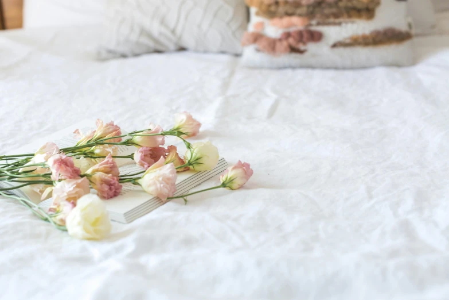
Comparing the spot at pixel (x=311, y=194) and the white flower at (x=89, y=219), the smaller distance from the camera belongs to the white flower at (x=89, y=219).
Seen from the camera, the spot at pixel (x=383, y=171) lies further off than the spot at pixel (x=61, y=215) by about 7.3 in.
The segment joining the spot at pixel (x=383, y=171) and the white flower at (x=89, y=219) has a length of 18.5 in.
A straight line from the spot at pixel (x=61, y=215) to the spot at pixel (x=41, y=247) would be 1.9 in long.
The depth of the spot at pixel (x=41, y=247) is 36.5 in.
